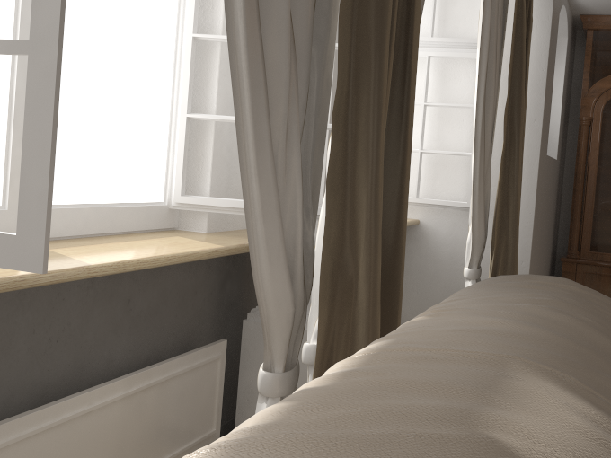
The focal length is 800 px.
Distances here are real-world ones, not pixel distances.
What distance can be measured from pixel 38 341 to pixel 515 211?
2.49 metres

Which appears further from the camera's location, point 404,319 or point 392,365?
point 404,319

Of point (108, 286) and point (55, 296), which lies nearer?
point (55, 296)

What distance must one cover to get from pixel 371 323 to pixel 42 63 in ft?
2.79

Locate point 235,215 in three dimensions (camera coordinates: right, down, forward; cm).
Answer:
(-26, -5, 299)

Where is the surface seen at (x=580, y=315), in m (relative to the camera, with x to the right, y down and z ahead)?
(0.38, 0.12, 1.09)

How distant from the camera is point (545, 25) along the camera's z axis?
14.2 ft

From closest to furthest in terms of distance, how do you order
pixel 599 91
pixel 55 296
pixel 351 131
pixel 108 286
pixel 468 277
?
pixel 351 131
pixel 55 296
pixel 108 286
pixel 468 277
pixel 599 91

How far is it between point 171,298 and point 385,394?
2.07m

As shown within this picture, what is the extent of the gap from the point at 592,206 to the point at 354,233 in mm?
4403

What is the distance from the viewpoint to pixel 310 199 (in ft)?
5.79

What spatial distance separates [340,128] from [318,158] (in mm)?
155

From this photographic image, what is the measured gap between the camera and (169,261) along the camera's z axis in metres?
2.12

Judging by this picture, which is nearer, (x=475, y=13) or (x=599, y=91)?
(x=475, y=13)

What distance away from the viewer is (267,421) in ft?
1.90

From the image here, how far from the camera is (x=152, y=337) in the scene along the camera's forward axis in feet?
8.36

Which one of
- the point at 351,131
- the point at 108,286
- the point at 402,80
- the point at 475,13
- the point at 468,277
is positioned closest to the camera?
the point at 351,131

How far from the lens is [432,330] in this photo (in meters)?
0.90

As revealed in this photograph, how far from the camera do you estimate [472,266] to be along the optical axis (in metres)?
3.97

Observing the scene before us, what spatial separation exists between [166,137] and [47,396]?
0.99m

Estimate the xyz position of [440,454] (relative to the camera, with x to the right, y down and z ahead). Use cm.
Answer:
(8, 14, 49)

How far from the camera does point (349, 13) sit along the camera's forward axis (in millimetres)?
1630

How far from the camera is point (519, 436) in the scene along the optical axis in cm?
54
